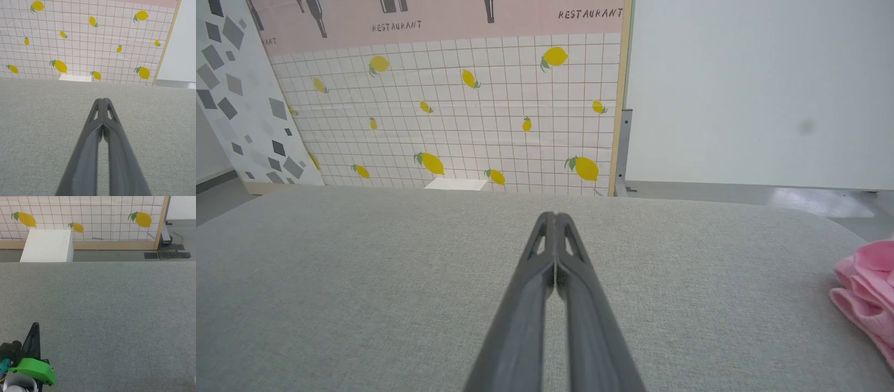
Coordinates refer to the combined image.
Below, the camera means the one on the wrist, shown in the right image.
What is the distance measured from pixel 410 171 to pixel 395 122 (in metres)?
0.195

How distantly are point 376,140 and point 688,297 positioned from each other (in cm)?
115.1

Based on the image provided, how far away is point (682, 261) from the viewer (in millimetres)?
293

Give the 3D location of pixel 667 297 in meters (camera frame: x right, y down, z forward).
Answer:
(0.116, 0.096, 0.251)

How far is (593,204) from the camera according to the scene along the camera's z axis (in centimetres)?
41.8

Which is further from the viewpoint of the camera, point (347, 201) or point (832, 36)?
point (832, 36)

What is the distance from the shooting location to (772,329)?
0.720 ft

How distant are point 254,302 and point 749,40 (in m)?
1.256

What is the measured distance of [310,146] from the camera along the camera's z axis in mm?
1097

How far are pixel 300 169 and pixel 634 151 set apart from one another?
1447mm

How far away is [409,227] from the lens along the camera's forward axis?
374 mm

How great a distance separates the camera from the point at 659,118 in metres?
0.981

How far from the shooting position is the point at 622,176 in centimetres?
110.6

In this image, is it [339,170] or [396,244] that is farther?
[339,170]

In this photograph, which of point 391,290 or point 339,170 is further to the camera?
point 339,170

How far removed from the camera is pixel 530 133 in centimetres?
91.5

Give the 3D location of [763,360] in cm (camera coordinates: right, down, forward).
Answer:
(16.8, 12.6, 19.8)

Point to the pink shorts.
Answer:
[866,288]
